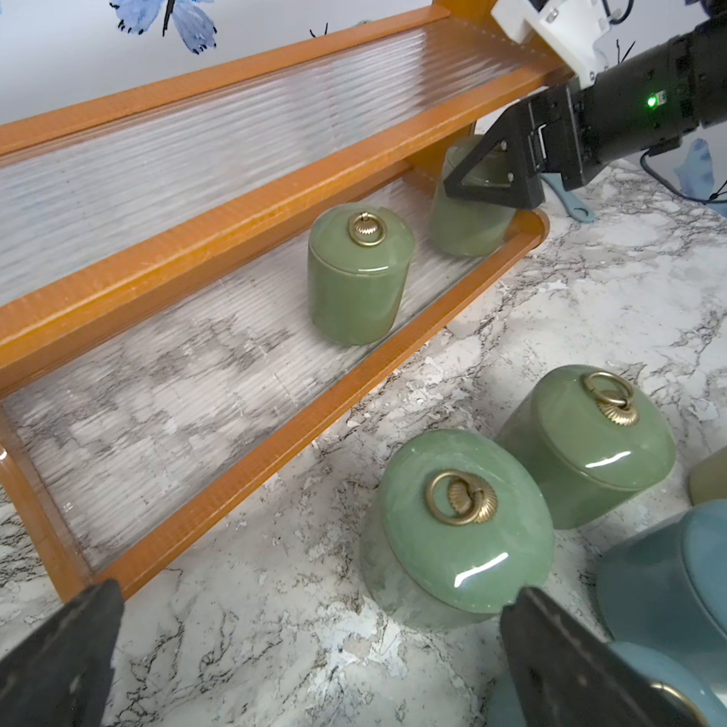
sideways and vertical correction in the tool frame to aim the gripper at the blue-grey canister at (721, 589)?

18.4 centimeters to the right; 7.5 centimeters down

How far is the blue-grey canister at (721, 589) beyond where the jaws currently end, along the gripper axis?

5.8 centimeters

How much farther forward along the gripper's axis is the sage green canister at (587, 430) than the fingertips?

12.1 centimeters

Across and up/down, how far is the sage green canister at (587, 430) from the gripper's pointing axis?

15.1 centimeters to the right; 3.9 centimeters down

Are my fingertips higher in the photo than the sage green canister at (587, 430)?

no

